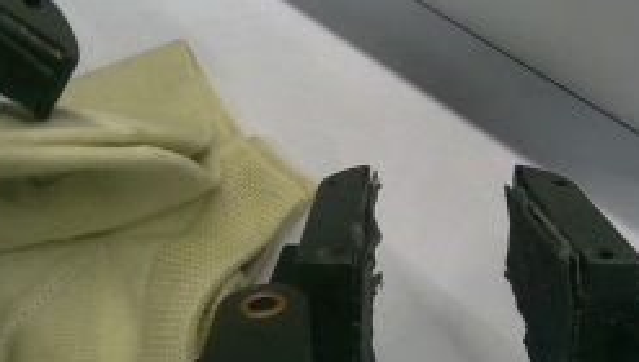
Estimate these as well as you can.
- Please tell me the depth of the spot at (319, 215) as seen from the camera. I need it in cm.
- 8.2 centimetres
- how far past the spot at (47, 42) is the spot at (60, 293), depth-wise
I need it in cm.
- 3.8 centimetres
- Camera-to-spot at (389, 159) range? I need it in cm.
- 15.7 centimetres
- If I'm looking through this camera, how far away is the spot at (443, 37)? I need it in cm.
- 17.8 centimetres
